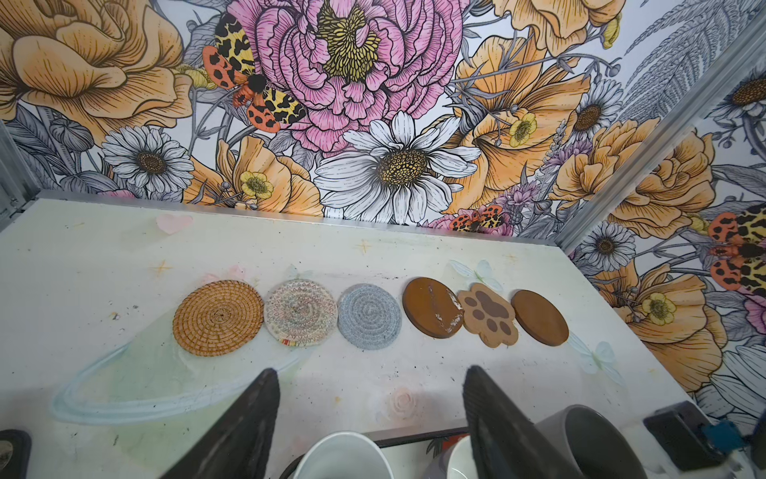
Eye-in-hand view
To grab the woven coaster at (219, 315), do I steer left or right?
I'm going with left.
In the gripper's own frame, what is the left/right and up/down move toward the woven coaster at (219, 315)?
Move 0.206 metres to the left and 0.172 metres down.
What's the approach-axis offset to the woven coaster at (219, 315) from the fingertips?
That'd be 0.220 metres.
